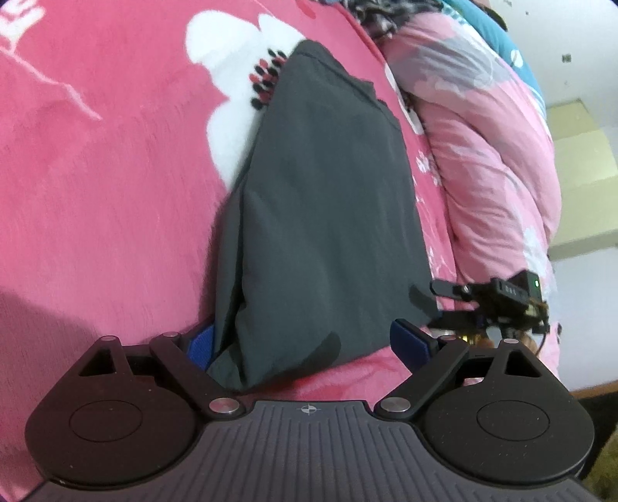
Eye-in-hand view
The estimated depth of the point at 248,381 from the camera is 12.0 cm.
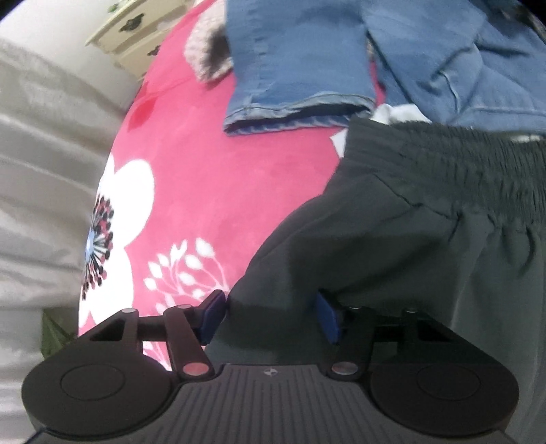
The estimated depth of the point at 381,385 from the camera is 4.7 cm.
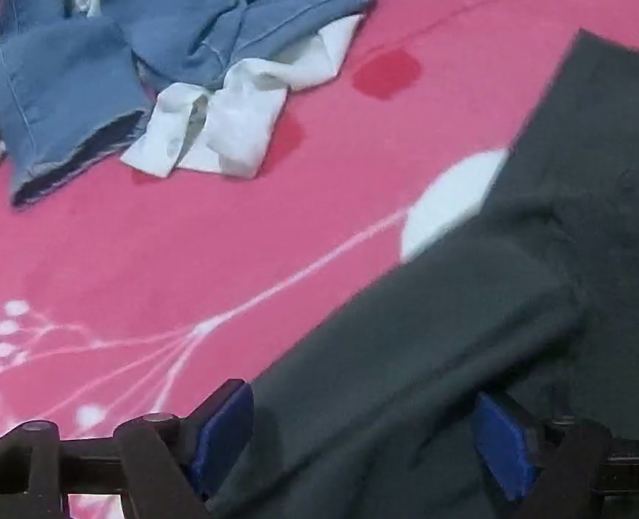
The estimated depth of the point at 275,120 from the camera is 34.6 cm.
